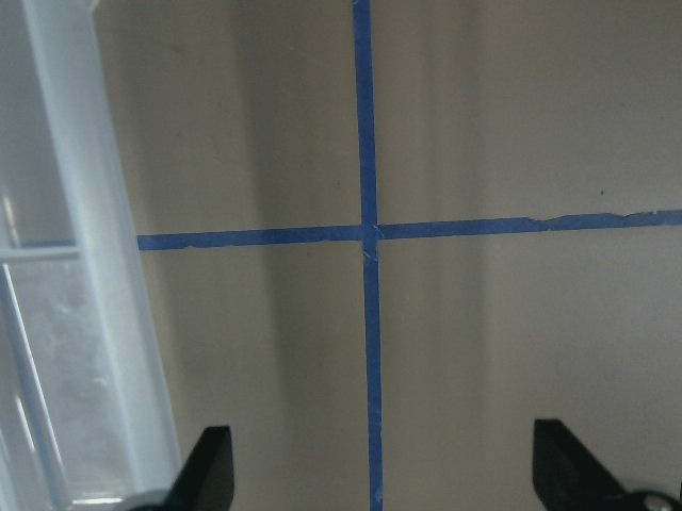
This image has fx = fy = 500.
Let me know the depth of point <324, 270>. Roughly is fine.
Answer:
32 centimeters
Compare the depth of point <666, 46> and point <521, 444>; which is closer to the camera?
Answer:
Point <666, 46>
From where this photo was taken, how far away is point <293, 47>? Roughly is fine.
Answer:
29 centimeters
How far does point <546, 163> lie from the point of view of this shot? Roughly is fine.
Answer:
31 centimeters
